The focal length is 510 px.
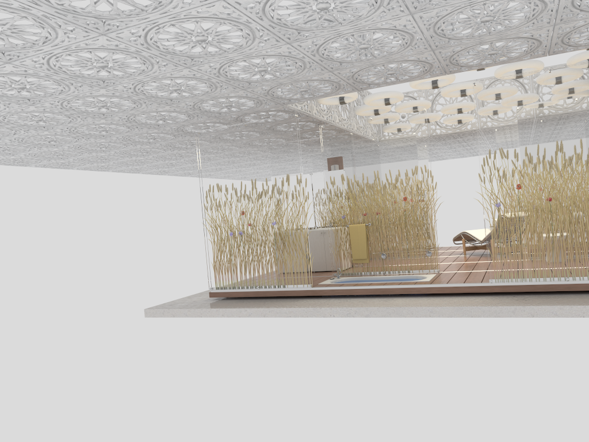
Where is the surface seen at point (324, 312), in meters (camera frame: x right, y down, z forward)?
(0.40, 1.23, 6.82)

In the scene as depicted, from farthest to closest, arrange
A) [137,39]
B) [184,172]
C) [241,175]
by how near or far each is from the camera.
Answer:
[184,172] > [241,175] > [137,39]

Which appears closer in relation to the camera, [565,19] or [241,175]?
[565,19]

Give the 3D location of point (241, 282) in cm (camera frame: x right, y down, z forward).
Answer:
(-84, 97, 809)

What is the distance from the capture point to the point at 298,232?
7658mm

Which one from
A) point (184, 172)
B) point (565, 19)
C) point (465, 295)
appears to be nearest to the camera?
point (565, 19)

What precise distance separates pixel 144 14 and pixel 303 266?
446 cm

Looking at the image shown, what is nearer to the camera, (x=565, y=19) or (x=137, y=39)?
(x=137, y=39)

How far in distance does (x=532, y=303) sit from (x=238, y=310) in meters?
3.85

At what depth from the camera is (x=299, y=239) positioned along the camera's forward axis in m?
7.65

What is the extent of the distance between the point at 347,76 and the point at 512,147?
2.25m

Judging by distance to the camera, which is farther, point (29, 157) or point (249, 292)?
point (29, 157)

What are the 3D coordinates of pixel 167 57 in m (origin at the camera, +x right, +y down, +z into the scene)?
(-1.29, -1.65, 5.15)

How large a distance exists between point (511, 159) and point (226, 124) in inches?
188

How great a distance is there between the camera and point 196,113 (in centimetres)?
786

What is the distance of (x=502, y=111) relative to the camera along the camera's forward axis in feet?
21.2

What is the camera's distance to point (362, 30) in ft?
16.0

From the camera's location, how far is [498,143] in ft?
21.3

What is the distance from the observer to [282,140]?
25.3ft

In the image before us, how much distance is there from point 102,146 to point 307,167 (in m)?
4.08

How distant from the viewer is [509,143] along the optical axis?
21.1 ft

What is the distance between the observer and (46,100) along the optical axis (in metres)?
6.37

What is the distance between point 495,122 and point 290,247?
3323mm
